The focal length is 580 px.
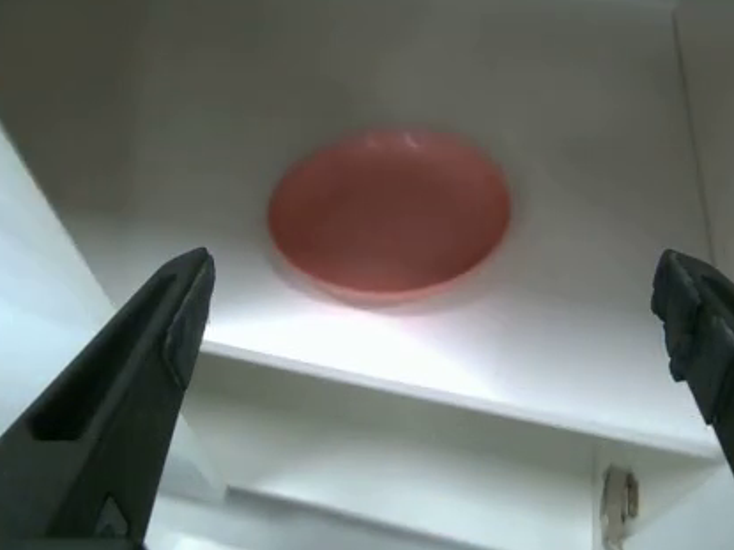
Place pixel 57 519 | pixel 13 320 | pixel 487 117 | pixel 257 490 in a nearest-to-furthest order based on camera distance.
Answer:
pixel 57 519 → pixel 13 320 → pixel 487 117 → pixel 257 490

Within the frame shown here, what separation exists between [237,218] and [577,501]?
0.404m

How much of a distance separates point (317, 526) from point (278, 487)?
121 mm

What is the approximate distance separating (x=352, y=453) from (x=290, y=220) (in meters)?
0.296

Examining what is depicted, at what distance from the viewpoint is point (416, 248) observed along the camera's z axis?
35.7cm

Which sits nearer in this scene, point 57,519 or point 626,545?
point 57,519

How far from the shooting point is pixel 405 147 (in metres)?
0.402

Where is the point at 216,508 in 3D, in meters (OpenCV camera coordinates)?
(-0.173, 0.272, 0.673)

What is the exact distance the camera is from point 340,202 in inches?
15.12

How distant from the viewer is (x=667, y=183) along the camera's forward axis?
0.391 metres

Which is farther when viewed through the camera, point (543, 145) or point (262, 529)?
point (262, 529)

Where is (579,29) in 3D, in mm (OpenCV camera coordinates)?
(190, -220, 506)

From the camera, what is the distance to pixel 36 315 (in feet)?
1.039

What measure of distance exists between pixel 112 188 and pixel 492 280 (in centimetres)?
27.4

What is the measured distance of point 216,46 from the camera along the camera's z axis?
500 millimetres

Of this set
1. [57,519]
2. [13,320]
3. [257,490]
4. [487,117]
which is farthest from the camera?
[257,490]

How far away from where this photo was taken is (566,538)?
515 millimetres

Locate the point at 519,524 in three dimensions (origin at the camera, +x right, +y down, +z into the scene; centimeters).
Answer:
(14.3, 23.4, 52.7)

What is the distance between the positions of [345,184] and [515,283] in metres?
0.131

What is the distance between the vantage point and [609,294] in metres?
0.342

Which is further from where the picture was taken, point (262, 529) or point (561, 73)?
point (262, 529)

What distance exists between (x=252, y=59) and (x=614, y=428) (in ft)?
1.297

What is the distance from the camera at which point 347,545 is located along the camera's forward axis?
0.640 meters
